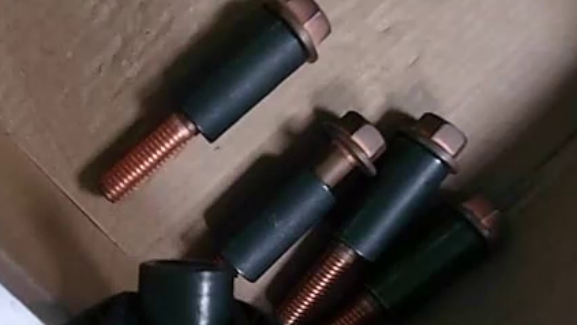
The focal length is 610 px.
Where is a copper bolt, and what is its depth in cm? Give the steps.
Pixel: (172, 134)
Edges: (104, 194), (189, 120)
Size in the image = √((189 − 104)² + (194 − 120)²) = 113 px
Actual size ≈ 3.0 cm
Depth = focal length × actual size ÷ size in the image = 610 × 3.0 ÷ 113 = 16.2 cm
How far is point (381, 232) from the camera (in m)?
0.165
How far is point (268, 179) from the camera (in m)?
0.174
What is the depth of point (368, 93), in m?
0.171
